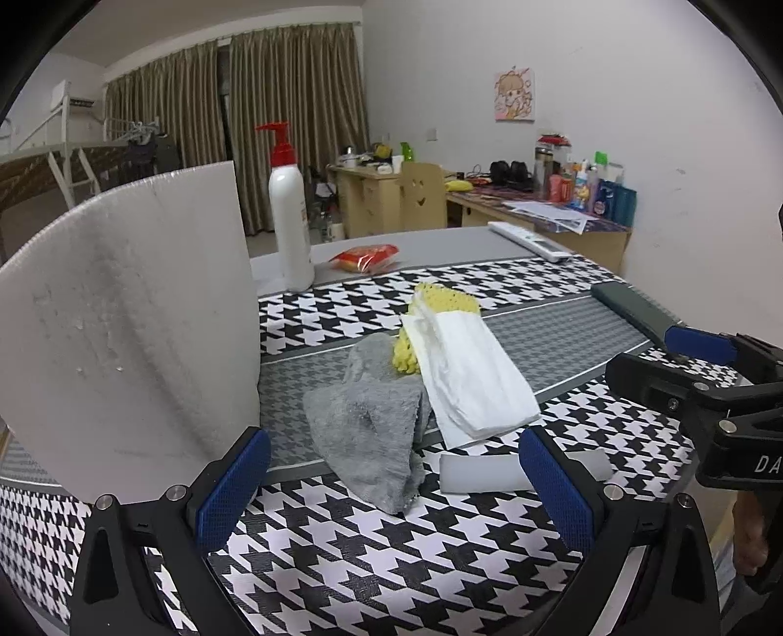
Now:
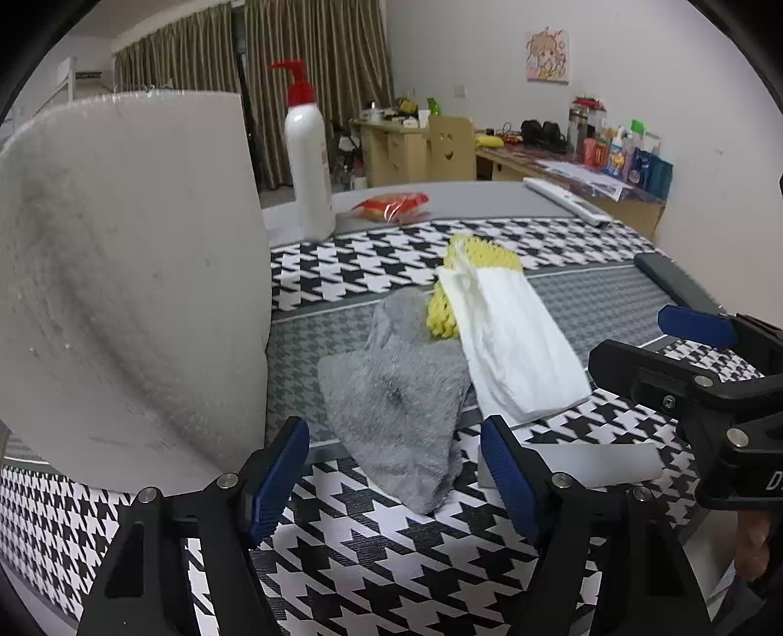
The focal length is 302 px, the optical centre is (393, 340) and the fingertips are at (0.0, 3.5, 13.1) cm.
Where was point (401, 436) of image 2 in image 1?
[373, 452]
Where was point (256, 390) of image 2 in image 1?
[252, 419]
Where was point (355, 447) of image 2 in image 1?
[336, 463]
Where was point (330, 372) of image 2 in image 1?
[313, 403]
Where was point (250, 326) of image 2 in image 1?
[245, 365]
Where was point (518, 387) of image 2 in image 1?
[471, 409]
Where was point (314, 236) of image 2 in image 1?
[295, 287]
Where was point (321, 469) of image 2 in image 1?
[308, 483]
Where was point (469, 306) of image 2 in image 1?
[427, 345]
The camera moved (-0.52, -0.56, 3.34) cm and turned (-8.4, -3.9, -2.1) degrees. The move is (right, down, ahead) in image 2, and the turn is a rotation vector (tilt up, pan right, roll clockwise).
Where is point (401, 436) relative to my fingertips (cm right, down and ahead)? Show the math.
Same point in image 1: (373, 452)
Lens distortion: too large to triangulate
Estimated depth ≈ 11.8 cm
Right of the camera = (x - centre x) × depth / focal length = (401 - 393) × 11.8 / 302 = 0.3 cm
Down from the camera = (y - centre y) × depth / focal length = (436 - 340) × 11.8 / 302 = 3.8 cm
From the fingertips = (right, down, depth) - fingertips = (0.3, 3.8, 11.8) - (0.0, 3.5, 13.1) = (0.3, 0.3, -1.3) cm
Between the fingers? yes
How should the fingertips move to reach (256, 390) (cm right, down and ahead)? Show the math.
Same point in image 1: (252, 419)
Lens distortion: too large to triangulate
Estimated depth ≈ 14.4 cm
Right of the camera ≈ -7.1 cm
Down from the camera ≈ 2.6 cm
From the fingertips = (right, down, depth) - fingertips = (-7.1, 2.6, 14.4) - (0.0, 3.5, 13.1) = (-7.1, -0.9, 1.3) cm
Between the fingers? no
